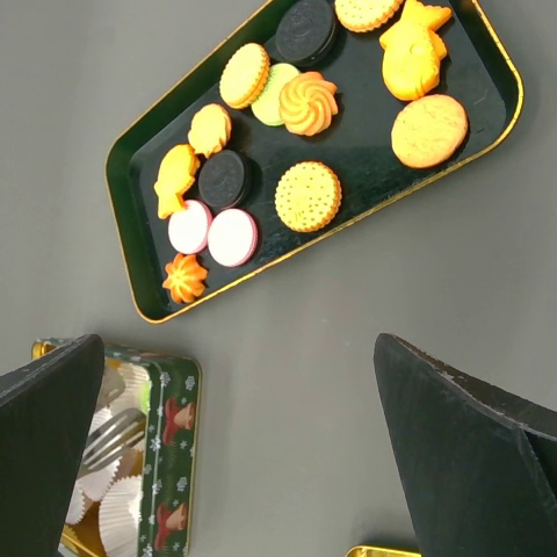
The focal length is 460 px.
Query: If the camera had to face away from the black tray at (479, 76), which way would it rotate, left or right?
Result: Left.
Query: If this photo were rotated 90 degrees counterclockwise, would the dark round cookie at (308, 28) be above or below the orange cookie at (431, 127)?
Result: Below.
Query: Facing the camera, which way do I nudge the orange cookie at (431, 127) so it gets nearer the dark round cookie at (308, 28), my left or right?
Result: Right.
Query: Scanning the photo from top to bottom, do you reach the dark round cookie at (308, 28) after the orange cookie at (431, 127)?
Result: No.
